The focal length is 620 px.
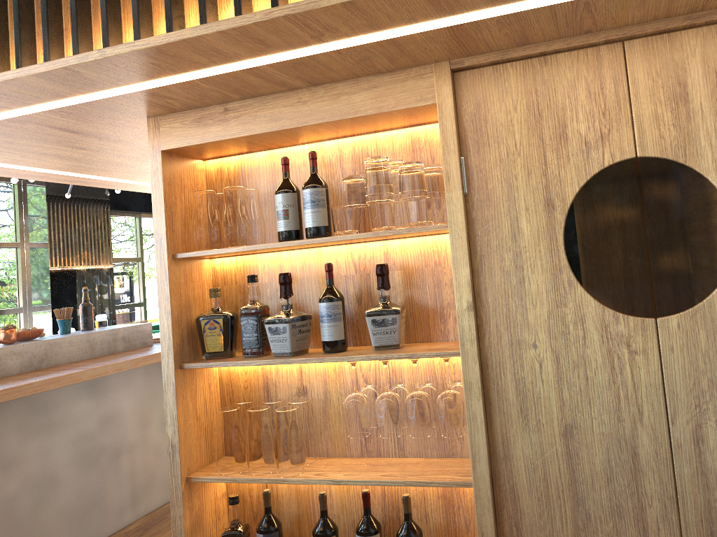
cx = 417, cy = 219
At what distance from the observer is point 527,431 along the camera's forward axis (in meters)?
1.77

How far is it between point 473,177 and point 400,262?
45 centimetres

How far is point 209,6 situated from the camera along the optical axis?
1556 millimetres

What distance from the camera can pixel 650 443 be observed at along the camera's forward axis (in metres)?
1.67

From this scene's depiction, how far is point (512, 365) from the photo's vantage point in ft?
5.89

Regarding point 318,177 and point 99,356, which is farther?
point 99,356

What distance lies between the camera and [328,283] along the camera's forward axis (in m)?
2.09

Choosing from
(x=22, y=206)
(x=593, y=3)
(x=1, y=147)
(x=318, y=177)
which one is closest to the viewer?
(x=593, y=3)

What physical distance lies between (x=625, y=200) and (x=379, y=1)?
86 centimetres

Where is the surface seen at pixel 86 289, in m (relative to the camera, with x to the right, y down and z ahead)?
(-2.10, 0.45, 3.94)

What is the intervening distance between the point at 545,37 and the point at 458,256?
0.67m

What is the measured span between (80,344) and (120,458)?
2.52 ft

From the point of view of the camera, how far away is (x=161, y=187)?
216 centimetres

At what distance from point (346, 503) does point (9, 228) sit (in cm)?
743

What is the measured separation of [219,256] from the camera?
7.52 ft

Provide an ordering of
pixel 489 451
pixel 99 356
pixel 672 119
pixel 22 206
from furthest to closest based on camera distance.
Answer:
pixel 22 206, pixel 99 356, pixel 489 451, pixel 672 119

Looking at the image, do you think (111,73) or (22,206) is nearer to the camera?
(111,73)

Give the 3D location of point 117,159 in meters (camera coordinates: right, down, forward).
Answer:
(-1.36, -0.27, 2.82)

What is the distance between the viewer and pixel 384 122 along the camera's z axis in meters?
2.05

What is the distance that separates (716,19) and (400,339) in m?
1.30

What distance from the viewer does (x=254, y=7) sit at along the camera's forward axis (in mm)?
1571

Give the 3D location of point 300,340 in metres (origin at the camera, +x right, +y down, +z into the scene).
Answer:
(-0.39, 0.41, 2.08)

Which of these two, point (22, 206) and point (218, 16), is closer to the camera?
point (218, 16)
